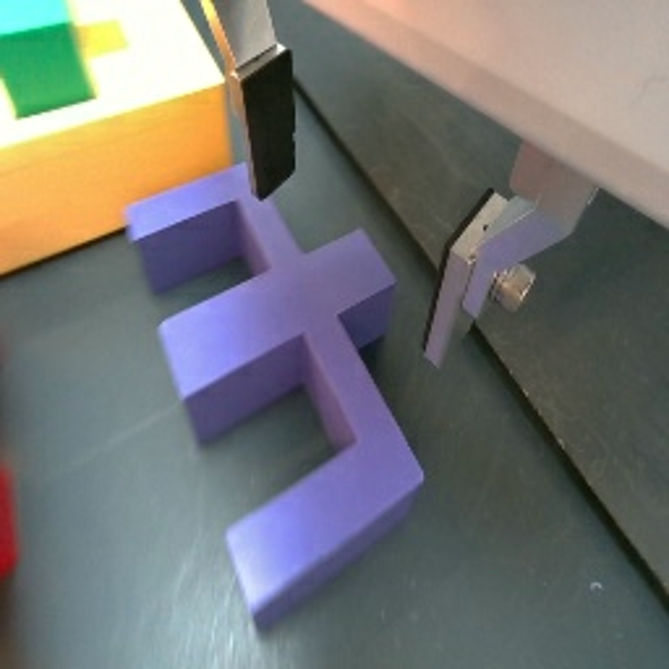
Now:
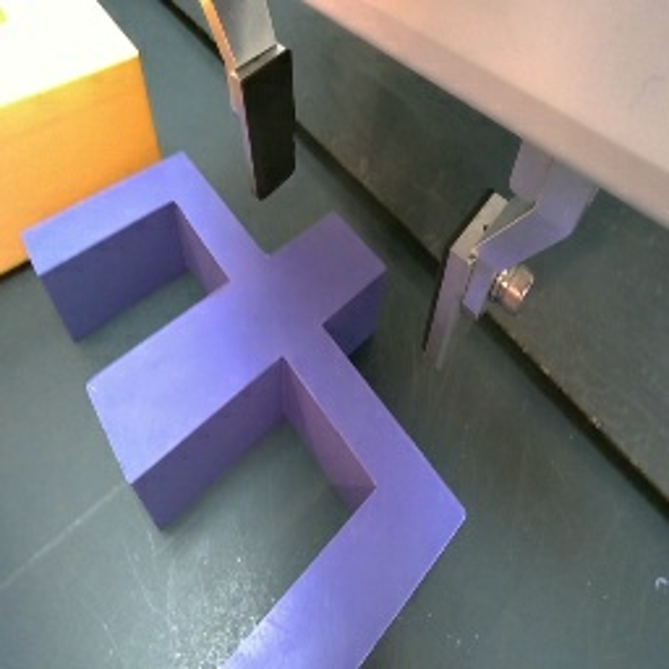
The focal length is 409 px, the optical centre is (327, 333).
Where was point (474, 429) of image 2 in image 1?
[456, 428]
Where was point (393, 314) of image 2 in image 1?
[404, 322]
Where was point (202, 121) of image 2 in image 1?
hidden
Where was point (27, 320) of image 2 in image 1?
[120, 272]
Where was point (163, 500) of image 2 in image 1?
[203, 420]
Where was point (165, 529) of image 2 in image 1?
[203, 444]
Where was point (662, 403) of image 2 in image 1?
[618, 437]
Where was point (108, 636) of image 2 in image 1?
[155, 507]
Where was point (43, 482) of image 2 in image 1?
[121, 391]
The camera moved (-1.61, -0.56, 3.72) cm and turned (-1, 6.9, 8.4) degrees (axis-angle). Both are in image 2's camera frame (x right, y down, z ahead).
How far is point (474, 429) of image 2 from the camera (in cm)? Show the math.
Same point in image 1: (456, 428)
Lens distortion: small, but non-square pixels can throw off triangulation
Depth ≈ 15.8 cm
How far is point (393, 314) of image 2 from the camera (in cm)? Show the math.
Same point in image 1: (404, 322)
Lens distortion: small
Corrected for the turn = (404, 322) rotated by (1, -6.9, -8.4) degrees = (351, 308)
Parallax in x = 351 - 393 = -42 px
Pixels from centre = 351 - 327 = 24 px
Depth = (focal length * move right - pixels from centre * move ahead) / parallax = (409 * (-1.61) - 24 * 3.72) / (-42) = (-658.49 - 89.28) / (-42) = -747.77 / (-42) = 17.8 cm
